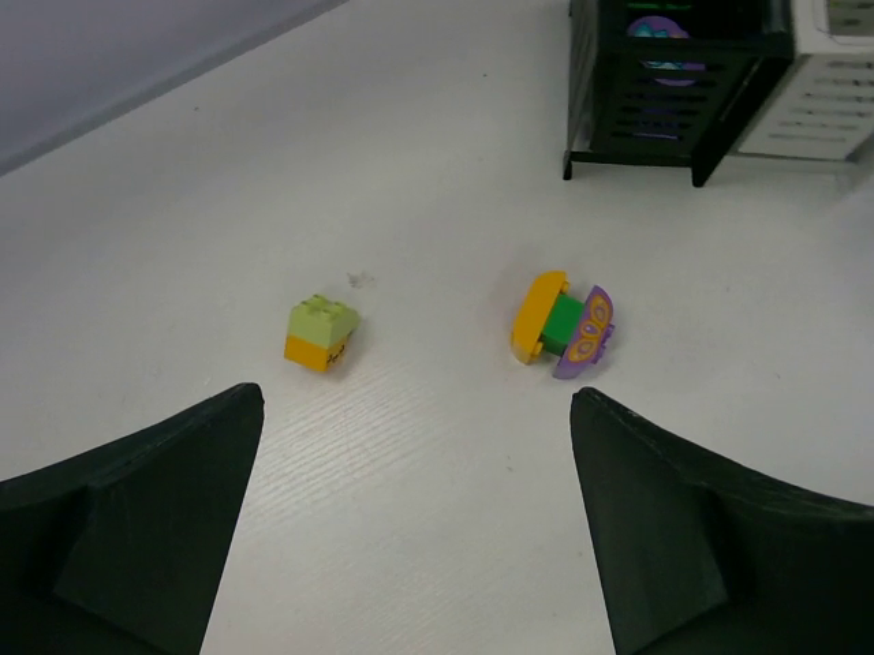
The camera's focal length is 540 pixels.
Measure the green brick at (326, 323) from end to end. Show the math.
Real size ≈ 4.4 cm
Edge pixels: (293, 311), (350, 332)
Size in pixels = sqrt((350 - 293)^2 + (332 - 311)^2) = 61 px
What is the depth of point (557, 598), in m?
0.33
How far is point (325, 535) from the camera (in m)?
0.35
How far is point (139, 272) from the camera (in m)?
0.43
